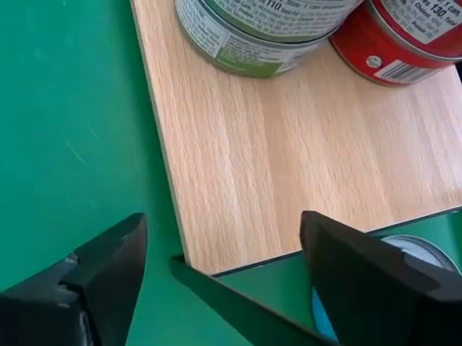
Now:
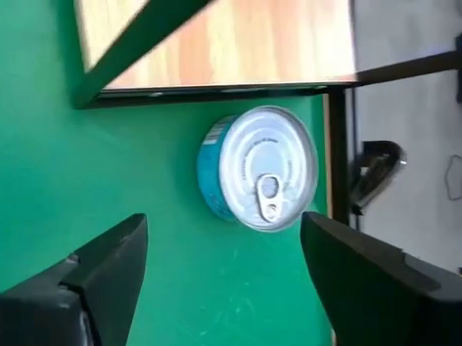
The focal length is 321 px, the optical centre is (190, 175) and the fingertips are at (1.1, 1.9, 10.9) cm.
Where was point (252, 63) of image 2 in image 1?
[360, 209]
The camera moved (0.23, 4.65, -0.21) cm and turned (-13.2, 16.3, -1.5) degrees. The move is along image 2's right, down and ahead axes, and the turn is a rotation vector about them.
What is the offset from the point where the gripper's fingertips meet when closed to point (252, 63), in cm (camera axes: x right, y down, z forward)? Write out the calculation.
In image 1: (360, 209)
Lens distortion: small
Without the rotation = (360, 209) rotated by (13.2, -16.3, 1.5) degrees = (256, 137)
Parallax in y = 137 - 63 = 74 px
Pixels from centre = 137 - 175 = -38 px
Depth = (focal length · move down - pixels from centre · move ahead) / parallax = (321 · 4.65 - (-38) · (-0.21)) / 74 = (1492.65 - 7.98) / 74 = 1484.67 / 74 = 20.1 cm
Right of the camera = (x - centre x) · depth / focal length = (252 - 190) · 20.1 / 321 = 3.9 cm
Down from the camera = (y - centre y) · depth / focal length = (63 - 175) · 20.1 / 321 = -7.0 cm
From the fingertips = (right, down, depth) - fingertips = (3.9, -7.0, 20.1) - (1.1, 1.9, 10.9) = (2.8, -8.9, 9.2) cm
Would the fingertips close on that exact spot? no
